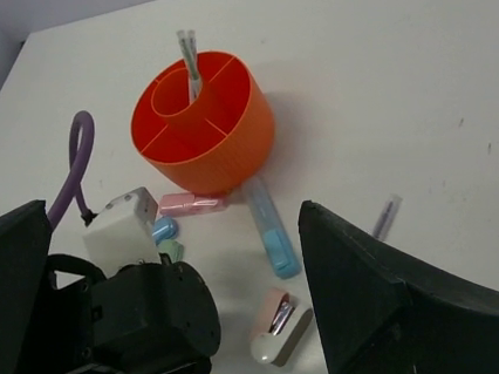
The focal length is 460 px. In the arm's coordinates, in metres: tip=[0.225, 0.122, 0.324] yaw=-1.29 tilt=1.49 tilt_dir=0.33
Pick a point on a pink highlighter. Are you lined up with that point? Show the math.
Pink highlighter: pixel (173, 204)
Spot straight below the gripper: (376, 368)
Offset right in the image ≈ -0.188 m
Offset up in the image ≈ 0.190 m
Image right, in the arm's axes = (cos(yaw), sin(yaw)) = (cos(-1.29), sin(-1.29)) = (0.277, -0.961)
Image up, in the arm's axes = (-sin(yaw), cos(yaw)) = (0.961, 0.277)
Move = offset right * image right + offset up * image up = -0.188 * (0.277, -0.961) + 0.190 * (0.961, 0.277) = (0.131, 0.233) m
Target = tip + move = (0.225, 0.122) + (0.131, 0.233) = (0.356, 0.355) m
Length of the move = sqrt(0.131^2 + 0.233^2) = 0.267 m
Lined up (within 0.02 m)? 0.267 >= 0.02, so no
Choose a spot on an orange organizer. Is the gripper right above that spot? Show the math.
Orange organizer: pixel (218, 140)
Spot straight below the gripper: (376, 368)
Offset right in the image ≈ -0.102 m
Offset up in the image ≈ 0.223 m
Image right, in the arm's axes = (cos(yaw), sin(yaw)) = (cos(-1.29), sin(-1.29)) = (0.277, -0.961)
Image up, in the arm's axes = (-sin(yaw), cos(yaw)) = (0.961, 0.277)
Move = offset right * image right + offset up * image up = -0.102 * (0.277, -0.961) + 0.223 * (0.961, 0.277) = (0.186, 0.160) m
Target = tip + move = (0.225, 0.122) + (0.186, 0.160) = (0.411, 0.282) m
Length of the move = sqrt(0.186^2 + 0.160^2) = 0.245 m
Lined up (within 0.02 m)? 0.245 >= 0.02, so no
